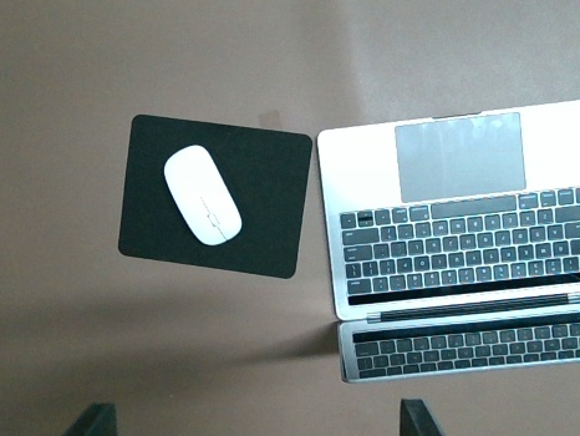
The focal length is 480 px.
What is the distance between the camera and the laptop seen at (462,218)?
=> 52.4 cm
please estimate depth for the spot at pixel (288,322)
=> 54.5 cm
Report the depth value at the spot at pixel (380,285).
=> 53.2 cm
Estimate the camera's range to the spot at pixel (112,324).
=> 55.7 cm
What's the z-distance of the spot at pixel (157,47) from the camera?
=> 54.3 cm
Please estimate how far the laptop seen at (462,218) lies from the spot at pixel (177,3).
=> 39.4 cm
